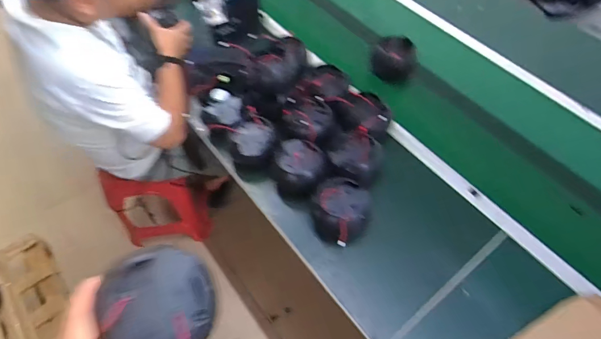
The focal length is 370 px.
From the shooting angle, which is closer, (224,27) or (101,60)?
(101,60)

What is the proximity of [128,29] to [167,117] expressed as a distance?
0.422 m

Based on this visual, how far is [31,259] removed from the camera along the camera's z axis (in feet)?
4.918

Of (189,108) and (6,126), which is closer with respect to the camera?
(189,108)

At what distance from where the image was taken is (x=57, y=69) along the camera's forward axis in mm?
790

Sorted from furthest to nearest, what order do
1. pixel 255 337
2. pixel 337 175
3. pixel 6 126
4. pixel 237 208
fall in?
pixel 6 126 > pixel 237 208 > pixel 255 337 > pixel 337 175

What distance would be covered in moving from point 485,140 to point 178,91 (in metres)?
0.877

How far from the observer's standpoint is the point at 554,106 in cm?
100.4

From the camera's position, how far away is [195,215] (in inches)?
60.74

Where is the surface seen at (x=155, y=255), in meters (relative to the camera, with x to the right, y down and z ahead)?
(-0.162, 0.096, 0.417)

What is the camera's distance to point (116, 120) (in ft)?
2.883

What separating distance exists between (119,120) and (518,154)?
39.49 inches

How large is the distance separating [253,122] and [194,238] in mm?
819

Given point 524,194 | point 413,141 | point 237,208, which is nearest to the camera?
point 413,141

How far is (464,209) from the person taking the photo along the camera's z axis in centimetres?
85.7

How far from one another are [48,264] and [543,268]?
1.720 metres

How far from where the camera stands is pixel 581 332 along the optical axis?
27.03 inches

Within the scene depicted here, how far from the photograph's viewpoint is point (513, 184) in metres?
1.118

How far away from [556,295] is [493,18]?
2.545 ft

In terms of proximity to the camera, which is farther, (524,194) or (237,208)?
(237,208)

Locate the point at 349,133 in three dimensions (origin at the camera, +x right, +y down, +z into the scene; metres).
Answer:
(0.116, -0.086, 0.891)

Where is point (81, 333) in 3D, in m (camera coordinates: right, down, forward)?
(-0.201, 0.150, 0.343)

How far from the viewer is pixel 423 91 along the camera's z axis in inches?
48.79
